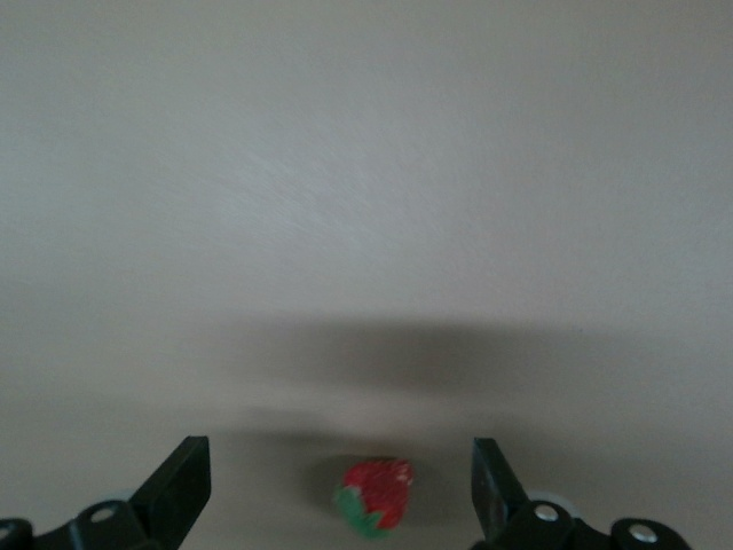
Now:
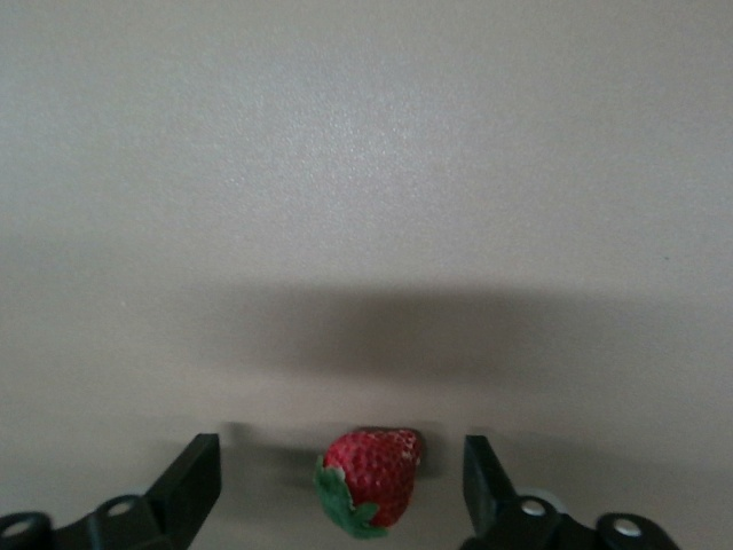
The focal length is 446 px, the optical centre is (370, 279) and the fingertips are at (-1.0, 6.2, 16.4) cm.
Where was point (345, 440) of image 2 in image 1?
[358, 468]
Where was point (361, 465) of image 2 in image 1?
[371, 486]
